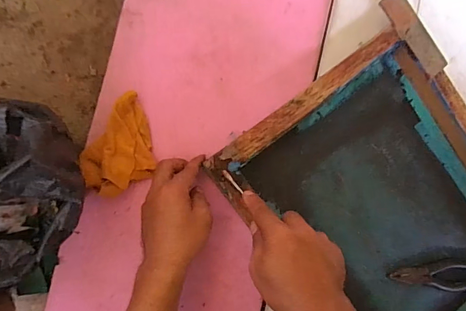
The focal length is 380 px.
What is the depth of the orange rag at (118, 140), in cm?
47.6
